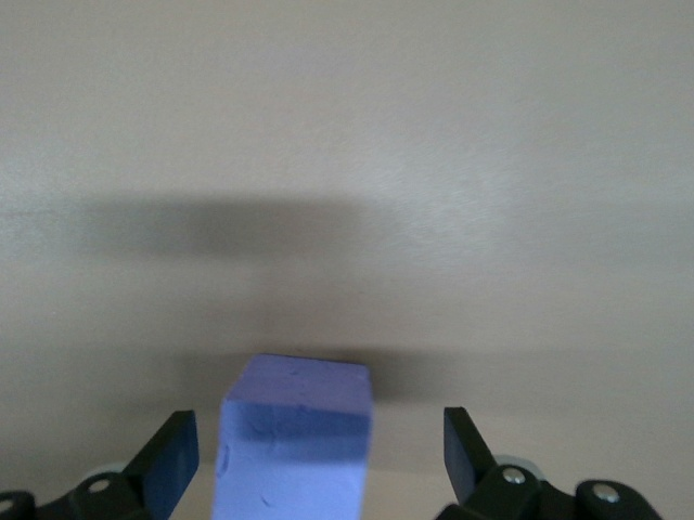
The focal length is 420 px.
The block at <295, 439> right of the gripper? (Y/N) N
